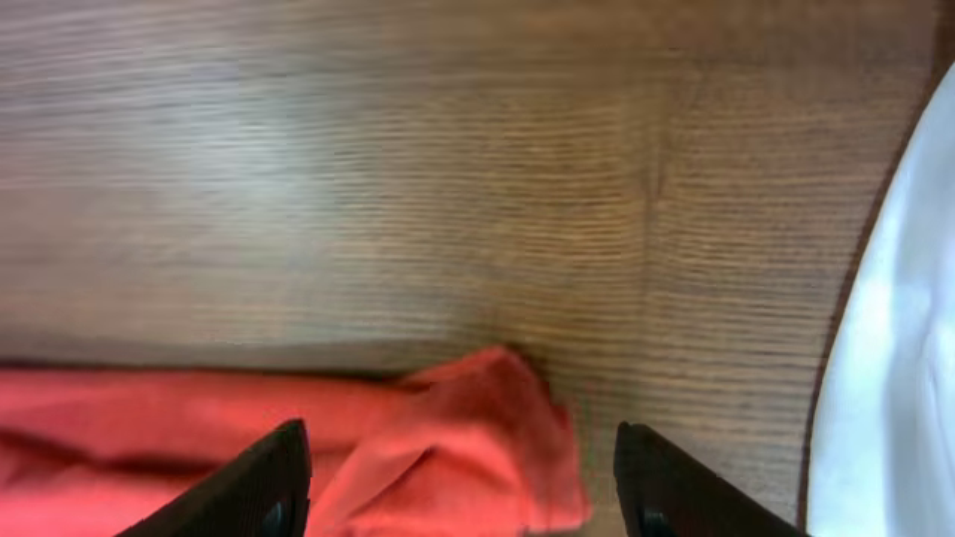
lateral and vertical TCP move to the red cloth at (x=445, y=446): 0.8 cm left / 3.4 cm down
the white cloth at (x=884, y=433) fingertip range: 11.5 cm
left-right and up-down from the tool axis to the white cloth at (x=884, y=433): 10.9 cm right / 2.2 cm down
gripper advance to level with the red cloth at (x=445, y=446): 3.4 cm
